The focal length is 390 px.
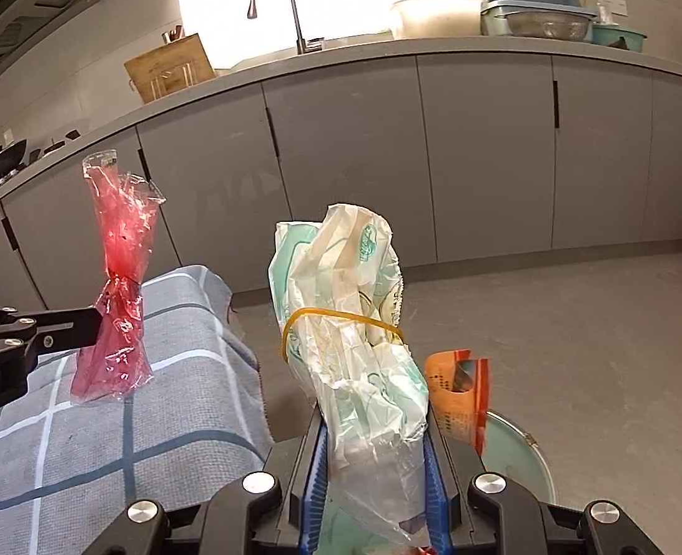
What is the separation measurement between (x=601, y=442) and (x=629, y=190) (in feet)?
2.921

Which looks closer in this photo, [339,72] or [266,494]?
[266,494]

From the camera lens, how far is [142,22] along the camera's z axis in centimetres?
129.3

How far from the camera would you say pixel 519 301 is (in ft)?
3.598

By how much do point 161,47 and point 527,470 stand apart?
1735mm

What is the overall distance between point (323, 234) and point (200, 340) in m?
0.239

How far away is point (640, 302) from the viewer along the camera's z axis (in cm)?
96.2

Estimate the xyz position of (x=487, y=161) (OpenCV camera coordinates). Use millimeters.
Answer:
(423, -350, 1045)

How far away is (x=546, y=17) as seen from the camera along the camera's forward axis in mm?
869

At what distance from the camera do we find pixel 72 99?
1.446 metres

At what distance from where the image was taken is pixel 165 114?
3.300 ft

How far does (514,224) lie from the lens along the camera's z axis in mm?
1137

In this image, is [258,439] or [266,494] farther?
[258,439]

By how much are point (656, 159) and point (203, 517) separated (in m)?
1.503

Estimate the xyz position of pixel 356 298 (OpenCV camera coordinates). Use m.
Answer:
(0.006, 0.008, 0.147)

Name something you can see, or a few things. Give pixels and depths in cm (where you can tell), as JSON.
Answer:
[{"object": "yellow rubber band", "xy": [344, 315]}, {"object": "faucet", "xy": [296, 24], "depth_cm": 121.2}]

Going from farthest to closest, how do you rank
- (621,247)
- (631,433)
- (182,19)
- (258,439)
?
(182,19) > (621,247) > (631,433) > (258,439)

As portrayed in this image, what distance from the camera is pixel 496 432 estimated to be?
317mm
